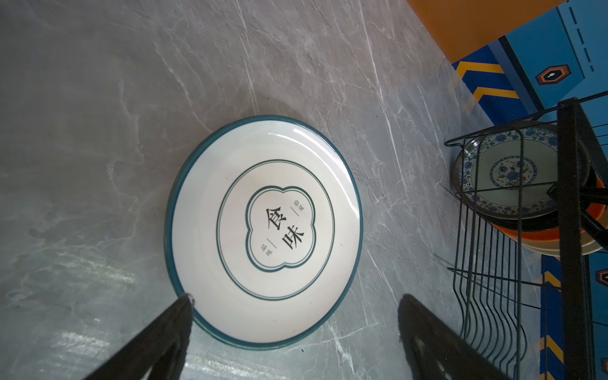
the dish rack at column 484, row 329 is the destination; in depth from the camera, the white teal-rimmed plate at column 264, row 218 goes farther
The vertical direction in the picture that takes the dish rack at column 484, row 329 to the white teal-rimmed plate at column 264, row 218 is up.
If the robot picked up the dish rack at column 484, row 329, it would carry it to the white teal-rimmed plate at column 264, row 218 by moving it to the left in the frame.
